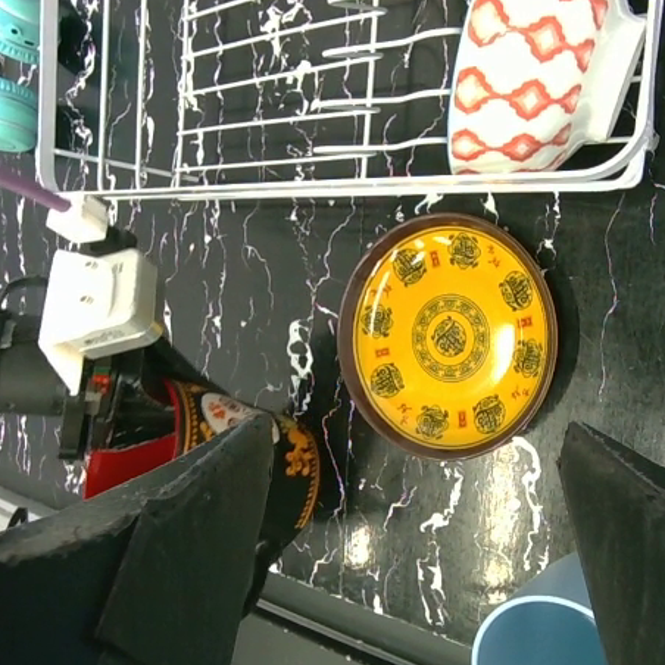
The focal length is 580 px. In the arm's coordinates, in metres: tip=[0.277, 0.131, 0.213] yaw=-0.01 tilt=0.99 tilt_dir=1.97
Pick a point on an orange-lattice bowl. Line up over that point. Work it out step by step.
Orange-lattice bowl: pixel (530, 69)
Going straight down, the gripper lands at: (604, 389)
Error right in the image ≈ 0.006 m (as if seen from straight overhead; perspective puts the point's pixel left of the landing spot)
Error up in the image ≈ 0.123 m
Image right, in the arm's axes = (cos(yaw), sin(yaw)) = (cos(-0.01), sin(-0.01)) = (1.000, -0.010)
Image up, in the arm's axes = (-sin(yaw), cos(yaw)) = (0.010, 1.000)
Move = error right × image right + error up × image up = 0.006 × (1.000, -0.010) + 0.123 × (0.010, 1.000) = (0.007, 0.123) m
New position = tip + move = (0.277, 0.131) + (0.007, 0.123) = (0.284, 0.254) m
Distance to move = √(0.007² + 0.123²) = 0.123 m
Lined up already (within 0.02 m)? 0.123 ≥ 0.02, so no
